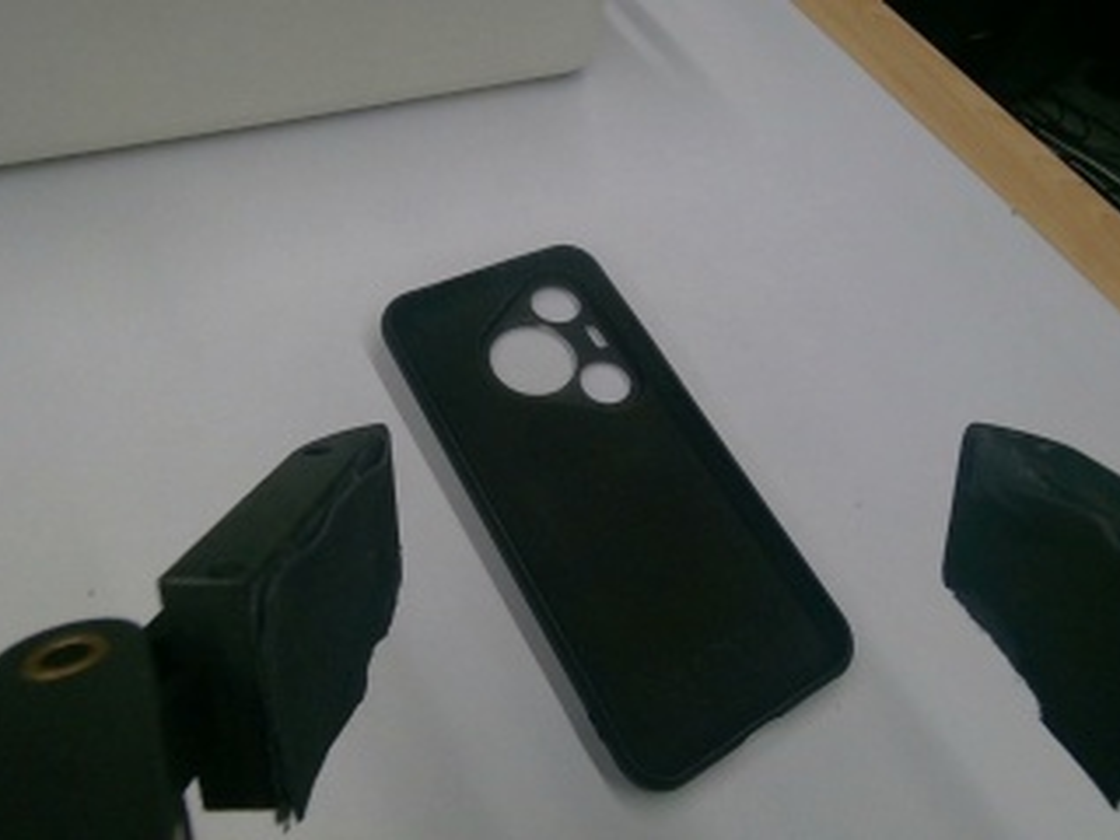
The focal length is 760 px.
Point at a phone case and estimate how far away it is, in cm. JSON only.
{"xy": [607, 509], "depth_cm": 22.9}
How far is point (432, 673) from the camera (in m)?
0.198
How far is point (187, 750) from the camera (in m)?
0.066
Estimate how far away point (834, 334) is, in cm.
28.9
